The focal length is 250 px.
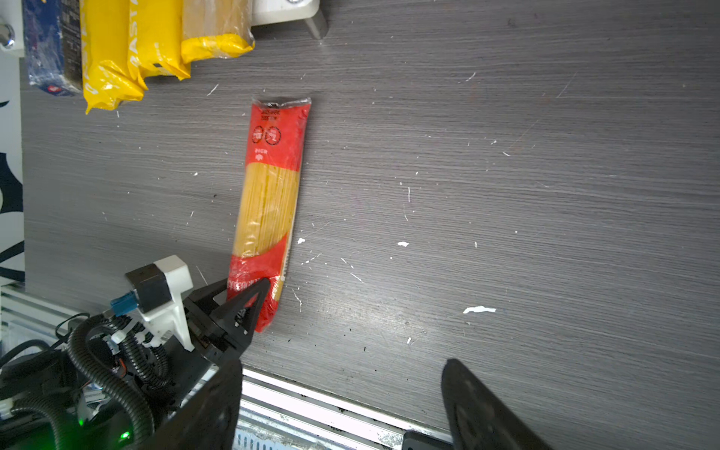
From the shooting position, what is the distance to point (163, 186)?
40.9 cm

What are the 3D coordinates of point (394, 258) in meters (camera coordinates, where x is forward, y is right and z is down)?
(0.319, 0.058, 0.038)

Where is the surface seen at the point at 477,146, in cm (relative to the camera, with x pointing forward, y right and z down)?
(28.6, 14.7, -8.5)

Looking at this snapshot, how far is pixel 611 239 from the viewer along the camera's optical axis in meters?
0.260

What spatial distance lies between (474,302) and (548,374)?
0.345 feet

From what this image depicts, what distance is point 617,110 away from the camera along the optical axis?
0.251 m

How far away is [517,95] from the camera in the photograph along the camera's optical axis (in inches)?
10.73

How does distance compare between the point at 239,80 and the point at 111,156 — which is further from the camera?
the point at 111,156

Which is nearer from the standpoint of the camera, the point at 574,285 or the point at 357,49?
the point at 574,285

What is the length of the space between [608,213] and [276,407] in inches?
18.83

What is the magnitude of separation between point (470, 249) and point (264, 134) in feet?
0.913

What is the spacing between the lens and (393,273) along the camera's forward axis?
320mm

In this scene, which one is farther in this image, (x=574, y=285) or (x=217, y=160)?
(x=217, y=160)

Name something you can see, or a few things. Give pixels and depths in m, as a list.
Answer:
- pack [272,186]: 0.307 m

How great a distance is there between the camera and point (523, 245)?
0.923 feet

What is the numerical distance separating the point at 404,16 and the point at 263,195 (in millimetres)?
259

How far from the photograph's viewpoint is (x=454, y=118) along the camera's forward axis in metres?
0.290

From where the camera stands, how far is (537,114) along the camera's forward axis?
0.269 metres
